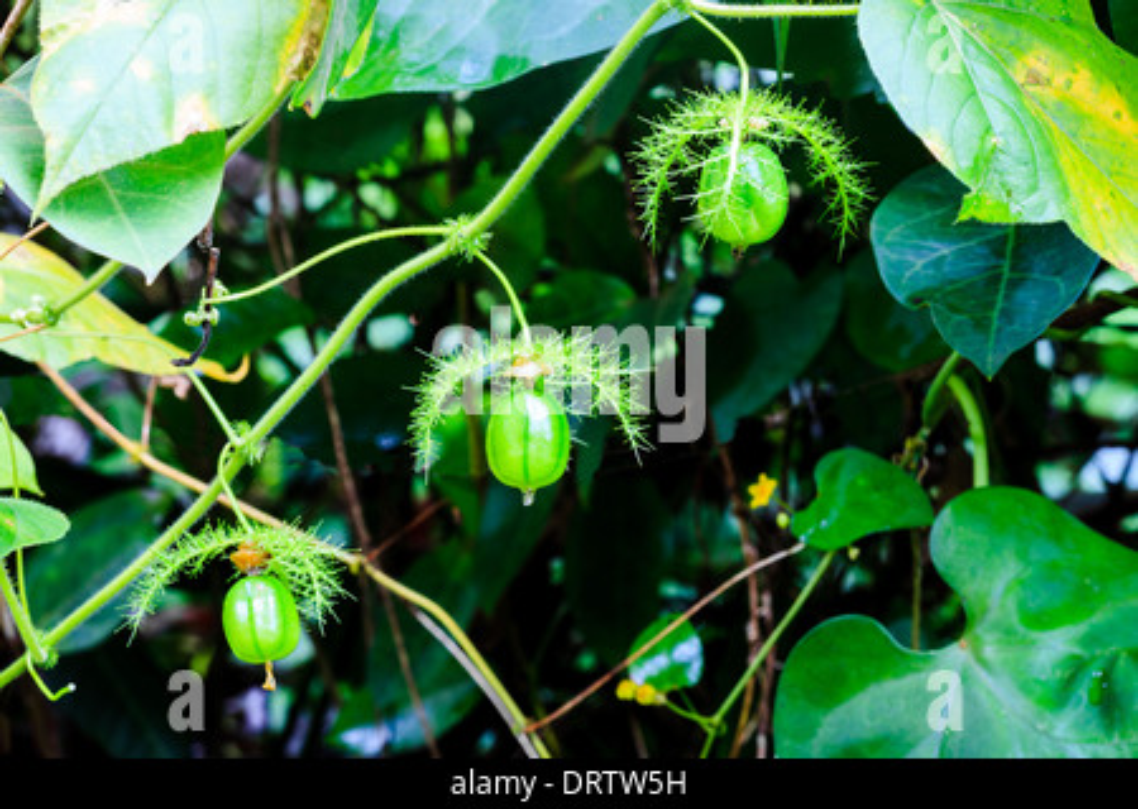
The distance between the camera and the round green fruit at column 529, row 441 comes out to 34 cm.
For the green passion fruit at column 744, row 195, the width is 2 cm.
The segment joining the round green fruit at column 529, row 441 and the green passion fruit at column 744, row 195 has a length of 7 cm.
